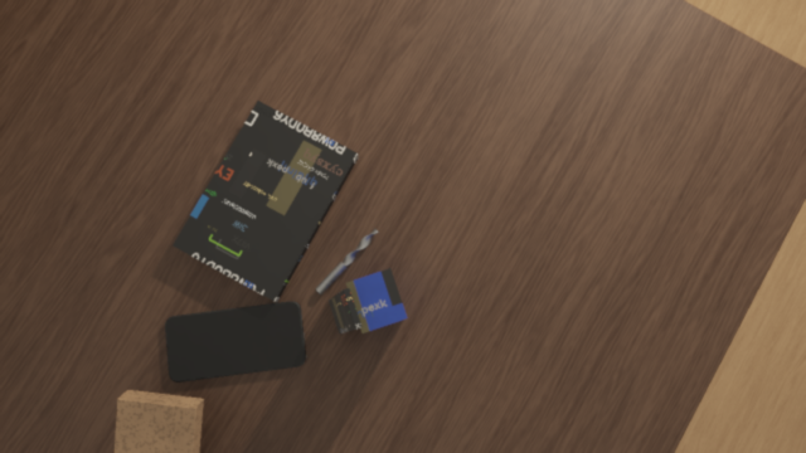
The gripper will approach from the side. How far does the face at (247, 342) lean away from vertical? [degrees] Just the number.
90
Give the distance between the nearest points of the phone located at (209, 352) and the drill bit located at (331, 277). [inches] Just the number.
1
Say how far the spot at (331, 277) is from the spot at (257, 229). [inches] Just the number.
4
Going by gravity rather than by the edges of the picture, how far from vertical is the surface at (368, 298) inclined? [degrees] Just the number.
90
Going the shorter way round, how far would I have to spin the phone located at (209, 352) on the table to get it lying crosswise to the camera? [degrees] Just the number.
7
